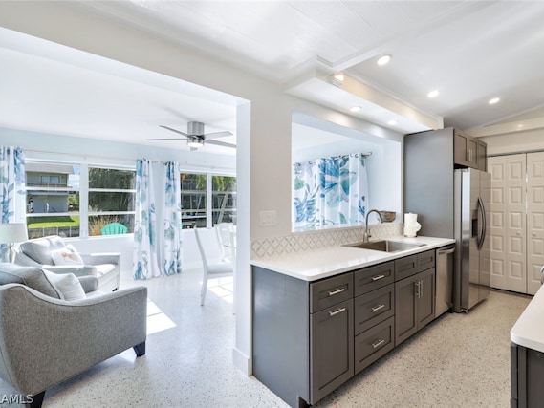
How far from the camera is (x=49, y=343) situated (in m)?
1.76

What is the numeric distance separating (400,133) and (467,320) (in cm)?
238

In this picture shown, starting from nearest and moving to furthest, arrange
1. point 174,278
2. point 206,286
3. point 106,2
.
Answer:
point 106,2 → point 206,286 → point 174,278

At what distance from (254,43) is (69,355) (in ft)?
8.08

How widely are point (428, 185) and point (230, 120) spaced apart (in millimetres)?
2705

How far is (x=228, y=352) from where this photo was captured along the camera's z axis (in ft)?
7.96

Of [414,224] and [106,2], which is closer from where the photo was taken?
[106,2]

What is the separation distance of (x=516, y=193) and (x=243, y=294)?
166 inches

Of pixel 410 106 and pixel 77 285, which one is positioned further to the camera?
pixel 410 106

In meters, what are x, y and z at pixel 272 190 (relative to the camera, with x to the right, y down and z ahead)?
(0.01, -0.11, 2.26)

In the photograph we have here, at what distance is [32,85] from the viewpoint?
2480mm

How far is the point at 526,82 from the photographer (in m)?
3.06

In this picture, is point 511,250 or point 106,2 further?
point 511,250

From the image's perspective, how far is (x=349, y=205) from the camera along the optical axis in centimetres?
454

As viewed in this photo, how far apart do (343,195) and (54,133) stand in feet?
15.3

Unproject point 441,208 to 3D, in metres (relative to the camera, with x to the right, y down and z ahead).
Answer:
(2.10, 0.06, 3.39)

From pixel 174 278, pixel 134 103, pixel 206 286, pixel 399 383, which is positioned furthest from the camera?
pixel 174 278

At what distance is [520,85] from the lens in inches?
122

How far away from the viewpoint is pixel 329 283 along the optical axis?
1.76 m

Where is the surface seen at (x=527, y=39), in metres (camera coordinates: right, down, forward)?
(2.15, -1.39, 2.31)

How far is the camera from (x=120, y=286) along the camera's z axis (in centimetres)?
439

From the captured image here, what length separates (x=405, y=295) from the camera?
244cm

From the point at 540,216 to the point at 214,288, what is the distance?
4.73 meters
